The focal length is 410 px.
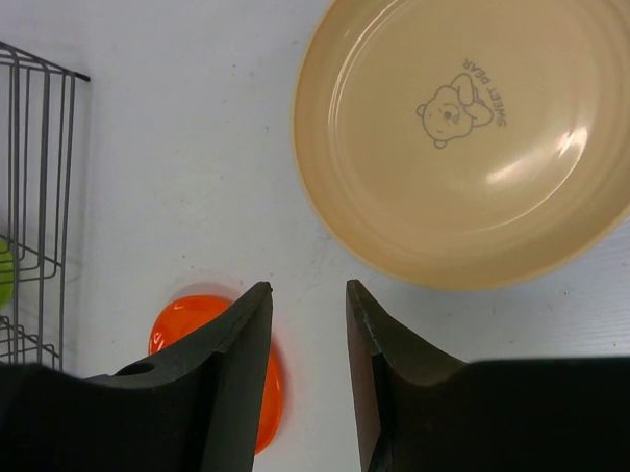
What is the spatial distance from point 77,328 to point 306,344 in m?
0.296

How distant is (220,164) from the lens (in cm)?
34.2

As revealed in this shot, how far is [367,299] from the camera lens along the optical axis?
0.391 feet

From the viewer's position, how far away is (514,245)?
225 mm

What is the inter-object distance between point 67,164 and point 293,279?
28.1 cm

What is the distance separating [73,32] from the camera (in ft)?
1.320

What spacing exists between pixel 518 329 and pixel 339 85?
190 millimetres

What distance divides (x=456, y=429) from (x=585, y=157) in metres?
0.227

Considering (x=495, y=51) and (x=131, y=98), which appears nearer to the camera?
(x=495, y=51)

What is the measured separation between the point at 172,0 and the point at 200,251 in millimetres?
212

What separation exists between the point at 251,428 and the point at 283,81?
25.8 cm

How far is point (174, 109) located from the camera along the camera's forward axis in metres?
0.357

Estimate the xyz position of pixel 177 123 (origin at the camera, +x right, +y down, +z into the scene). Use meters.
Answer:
(-0.119, -0.098, 0.357)

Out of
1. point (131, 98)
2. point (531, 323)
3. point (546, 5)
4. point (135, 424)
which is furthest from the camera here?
point (131, 98)

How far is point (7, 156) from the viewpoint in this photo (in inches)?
18.25

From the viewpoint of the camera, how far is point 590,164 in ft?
0.686

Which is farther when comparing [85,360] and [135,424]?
[85,360]

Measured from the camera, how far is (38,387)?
0.034m

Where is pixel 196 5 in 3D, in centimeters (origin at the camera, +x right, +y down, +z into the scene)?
(-9.6, -18.6, 33.1)

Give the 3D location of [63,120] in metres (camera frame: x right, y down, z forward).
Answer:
(-0.256, -0.118, 0.419)

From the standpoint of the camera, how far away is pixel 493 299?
25.7cm

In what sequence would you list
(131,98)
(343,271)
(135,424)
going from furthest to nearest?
1. (131,98)
2. (343,271)
3. (135,424)
